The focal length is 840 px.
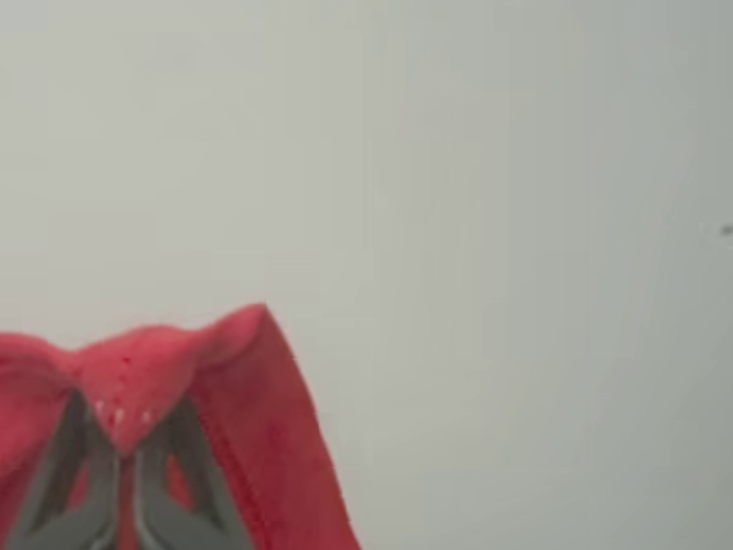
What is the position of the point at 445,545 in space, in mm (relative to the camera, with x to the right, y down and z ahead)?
(44, 150, 472)

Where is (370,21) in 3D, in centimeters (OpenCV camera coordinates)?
(-0.1, -12.0, 42.5)

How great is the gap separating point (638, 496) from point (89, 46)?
0.37 m

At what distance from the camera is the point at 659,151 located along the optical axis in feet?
1.46

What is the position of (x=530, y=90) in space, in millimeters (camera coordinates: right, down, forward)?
(73, -85, 436)

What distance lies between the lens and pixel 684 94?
0.44 m

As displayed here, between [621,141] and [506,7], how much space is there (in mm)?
84

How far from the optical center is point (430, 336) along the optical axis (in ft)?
1.49

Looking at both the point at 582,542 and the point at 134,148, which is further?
the point at 582,542

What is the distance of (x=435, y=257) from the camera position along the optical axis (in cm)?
44.6

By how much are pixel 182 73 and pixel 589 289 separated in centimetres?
22.9

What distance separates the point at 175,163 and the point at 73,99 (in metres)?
0.06

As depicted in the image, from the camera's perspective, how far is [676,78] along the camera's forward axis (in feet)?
1.45

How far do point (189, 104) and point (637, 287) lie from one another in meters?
0.24

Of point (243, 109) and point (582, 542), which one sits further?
point (582, 542)

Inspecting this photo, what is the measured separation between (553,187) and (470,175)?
4.0 centimetres

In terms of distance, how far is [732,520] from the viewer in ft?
1.57

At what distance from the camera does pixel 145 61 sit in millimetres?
420

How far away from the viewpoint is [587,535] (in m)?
0.47

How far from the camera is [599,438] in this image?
1.532ft
